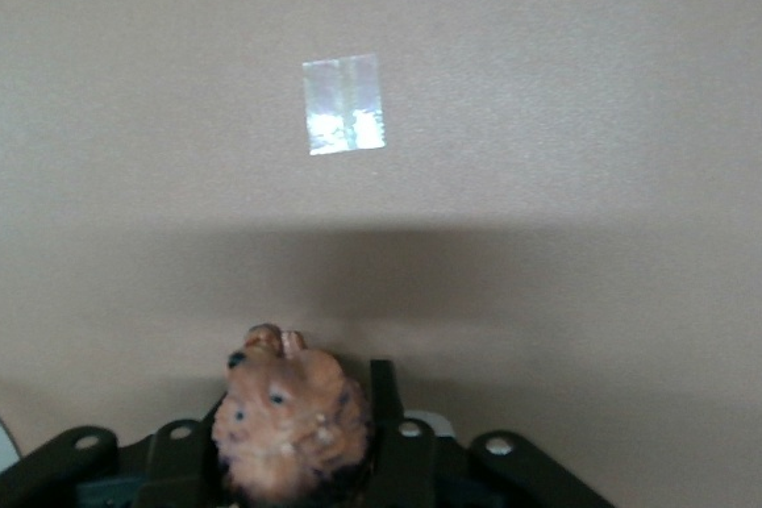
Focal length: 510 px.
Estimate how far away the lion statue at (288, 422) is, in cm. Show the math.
Actual span ≈ 3.1 cm
Edges: (219, 405), (370, 442)
Span in the image = √((370 - 219)² + (442 - 405)²) = 155 px
Depth = focal length × actual span / span in the image = 510 × 3.1 / 155 = 10.2 cm
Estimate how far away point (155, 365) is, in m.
0.170
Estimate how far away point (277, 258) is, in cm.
16.5
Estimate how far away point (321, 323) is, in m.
0.164
